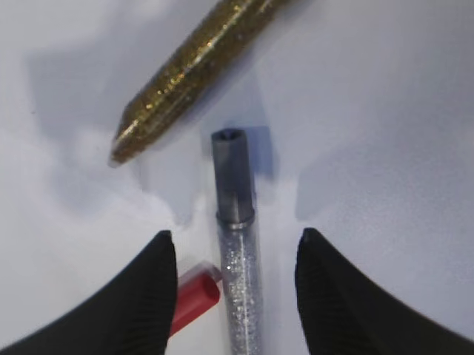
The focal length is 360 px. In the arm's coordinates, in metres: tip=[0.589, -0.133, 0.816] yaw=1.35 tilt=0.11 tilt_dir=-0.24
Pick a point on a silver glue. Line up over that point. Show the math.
Silver glue: at (238, 259)
Spot straight below the gripper: (235, 232)
Gap right in the picture ≈ 0.002 m
Gap up in the picture ≈ -0.013 m
Picture right, in the arm's axes = (cos(yaw), sin(yaw)) = (cos(1.35), sin(1.35)) = (0.219, 0.976)
Picture up, in the arm's axes = (-sin(yaw), cos(yaw)) = (-0.976, 0.219)
Move = gap right · picture right + gap up · picture up = 0.002 · (0.219, 0.976) + (-0.013) · (-0.976, 0.219) = (0.013, -0.001) m
Goal = tip + move = (0.589, -0.133) + (0.013, -0.001) = (0.602, -0.134) m
Distance to move = √(0.013² + (-0.001)²) = 0.013 m
Lined up already (within 0.02 m)? 0.013 < 0.02, so yes
